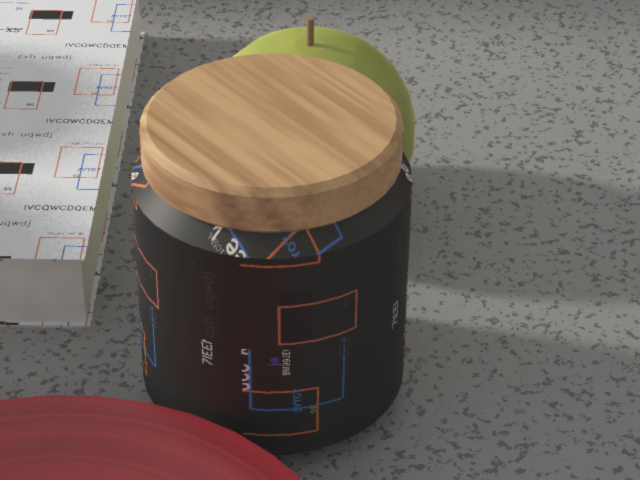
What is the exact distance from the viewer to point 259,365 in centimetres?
52.1

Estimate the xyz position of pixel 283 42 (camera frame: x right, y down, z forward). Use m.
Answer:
(-0.012, -0.067, 0.617)

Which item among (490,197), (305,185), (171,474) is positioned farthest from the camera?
(490,197)

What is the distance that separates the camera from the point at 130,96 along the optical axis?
71.3cm

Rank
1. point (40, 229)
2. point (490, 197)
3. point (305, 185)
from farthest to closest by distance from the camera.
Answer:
1. point (490, 197)
2. point (40, 229)
3. point (305, 185)

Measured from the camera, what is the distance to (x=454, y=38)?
0.754 meters

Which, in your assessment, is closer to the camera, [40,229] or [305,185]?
[305,185]

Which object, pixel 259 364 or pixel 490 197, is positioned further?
pixel 490 197

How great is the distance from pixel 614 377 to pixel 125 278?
0.548 ft

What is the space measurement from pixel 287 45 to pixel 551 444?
0.162 metres

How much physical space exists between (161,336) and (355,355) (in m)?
0.057

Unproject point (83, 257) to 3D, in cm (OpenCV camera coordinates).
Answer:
(-7.5, 0.6, 58.2)

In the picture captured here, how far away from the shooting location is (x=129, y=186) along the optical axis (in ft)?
2.180

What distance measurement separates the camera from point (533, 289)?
61.7 cm

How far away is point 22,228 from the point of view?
59.5 centimetres

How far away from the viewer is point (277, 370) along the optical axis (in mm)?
523

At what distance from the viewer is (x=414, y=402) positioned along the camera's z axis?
0.570 metres

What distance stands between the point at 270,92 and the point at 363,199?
0.161ft

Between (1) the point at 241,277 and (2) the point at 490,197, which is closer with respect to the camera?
(1) the point at 241,277

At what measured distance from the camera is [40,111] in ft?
2.141

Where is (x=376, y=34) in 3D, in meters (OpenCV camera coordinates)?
(0.023, -0.085, 0.756)

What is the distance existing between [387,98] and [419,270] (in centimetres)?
11.0

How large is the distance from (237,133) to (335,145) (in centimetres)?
2.8
